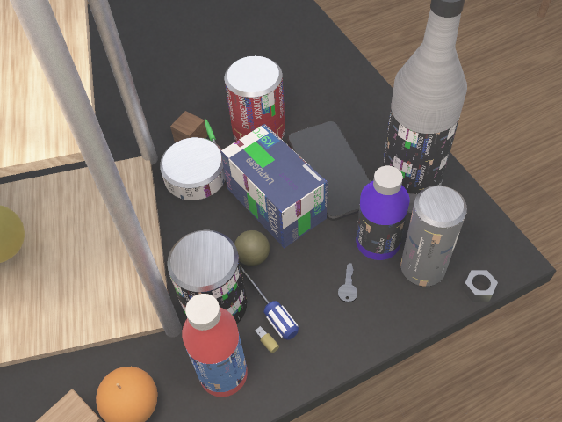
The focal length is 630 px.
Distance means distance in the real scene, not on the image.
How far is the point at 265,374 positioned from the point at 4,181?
454mm

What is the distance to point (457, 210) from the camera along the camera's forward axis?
64.4 centimetres

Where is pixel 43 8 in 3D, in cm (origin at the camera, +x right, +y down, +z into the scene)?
(-13.4, -11.4, 35.8)

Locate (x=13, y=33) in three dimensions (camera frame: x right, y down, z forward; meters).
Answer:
(-0.231, -0.153, 0.546)

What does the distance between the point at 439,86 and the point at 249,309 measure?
12.79 inches

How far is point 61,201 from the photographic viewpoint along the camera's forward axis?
32.57 inches

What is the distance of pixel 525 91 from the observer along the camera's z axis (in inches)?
80.49

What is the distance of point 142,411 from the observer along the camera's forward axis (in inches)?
24.99

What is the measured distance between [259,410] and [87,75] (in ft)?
1.25

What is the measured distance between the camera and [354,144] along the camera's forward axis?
874mm

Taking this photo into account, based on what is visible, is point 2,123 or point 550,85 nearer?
point 2,123

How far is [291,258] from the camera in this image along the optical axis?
77.6cm

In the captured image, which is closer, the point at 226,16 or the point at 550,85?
the point at 226,16

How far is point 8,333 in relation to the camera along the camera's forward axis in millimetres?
723

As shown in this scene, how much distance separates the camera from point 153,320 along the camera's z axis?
2.379 feet

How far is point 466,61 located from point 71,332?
1775mm
